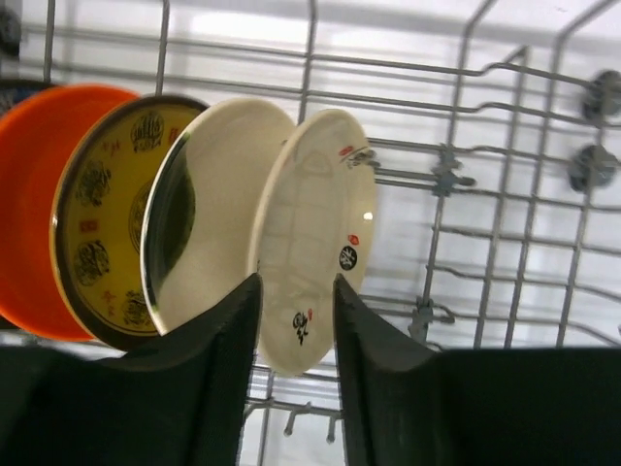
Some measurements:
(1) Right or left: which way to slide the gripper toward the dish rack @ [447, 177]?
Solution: Right
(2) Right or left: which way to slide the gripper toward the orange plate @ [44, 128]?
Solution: Left
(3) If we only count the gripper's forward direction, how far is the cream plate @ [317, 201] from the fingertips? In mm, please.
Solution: 84 millimeters
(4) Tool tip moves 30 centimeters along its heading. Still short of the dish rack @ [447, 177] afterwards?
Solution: Nope
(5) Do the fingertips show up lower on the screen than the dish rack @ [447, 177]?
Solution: Yep
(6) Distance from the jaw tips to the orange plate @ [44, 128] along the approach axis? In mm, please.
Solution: 78 millimeters
